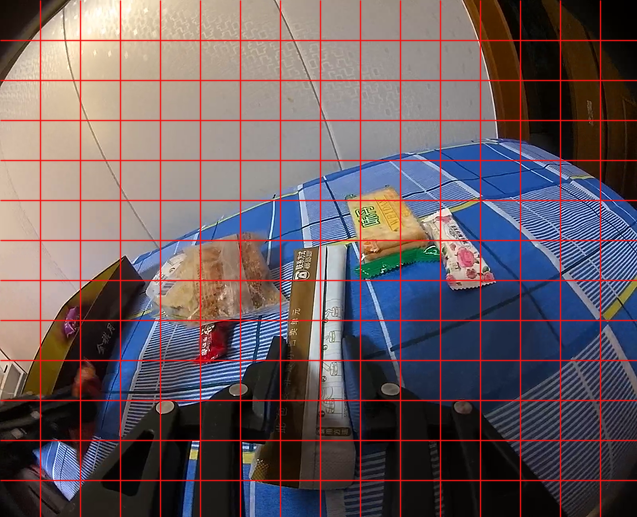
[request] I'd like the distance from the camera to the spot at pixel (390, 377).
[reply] Estimated at 107 millimeters.
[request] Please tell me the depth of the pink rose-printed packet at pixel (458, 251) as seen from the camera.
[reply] Around 138 millimeters.
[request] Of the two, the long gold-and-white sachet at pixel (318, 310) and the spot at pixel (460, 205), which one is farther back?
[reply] The spot at pixel (460, 205) sits farther back.
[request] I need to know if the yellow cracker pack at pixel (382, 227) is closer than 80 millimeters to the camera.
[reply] No
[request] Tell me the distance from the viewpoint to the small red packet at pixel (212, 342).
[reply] Close to 151 millimeters.
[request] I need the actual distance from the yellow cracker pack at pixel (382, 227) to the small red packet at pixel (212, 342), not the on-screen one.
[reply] 144 millimeters
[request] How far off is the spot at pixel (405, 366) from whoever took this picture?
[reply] It's 109 millimeters away.
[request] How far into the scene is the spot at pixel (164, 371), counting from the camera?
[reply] Roughly 158 millimeters.
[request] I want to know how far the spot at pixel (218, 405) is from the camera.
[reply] Somewhere near 67 millimeters.
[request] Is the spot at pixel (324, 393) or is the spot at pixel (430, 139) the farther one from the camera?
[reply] The spot at pixel (430, 139) sits farther back.
